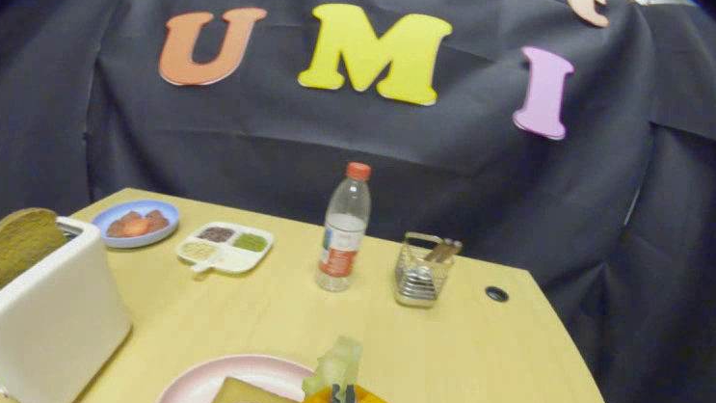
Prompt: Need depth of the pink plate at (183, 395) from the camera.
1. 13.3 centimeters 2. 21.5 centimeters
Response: 2

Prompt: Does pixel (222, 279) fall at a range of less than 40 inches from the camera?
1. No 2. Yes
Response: 2

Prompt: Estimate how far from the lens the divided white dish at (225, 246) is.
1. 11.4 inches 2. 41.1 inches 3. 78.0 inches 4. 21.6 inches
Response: 4

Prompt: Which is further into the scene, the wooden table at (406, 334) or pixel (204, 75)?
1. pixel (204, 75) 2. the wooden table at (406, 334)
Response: 1

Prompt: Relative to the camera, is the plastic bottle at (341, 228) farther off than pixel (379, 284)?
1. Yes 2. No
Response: 2

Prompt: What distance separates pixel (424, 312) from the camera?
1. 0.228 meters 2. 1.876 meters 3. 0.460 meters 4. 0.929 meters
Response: 3

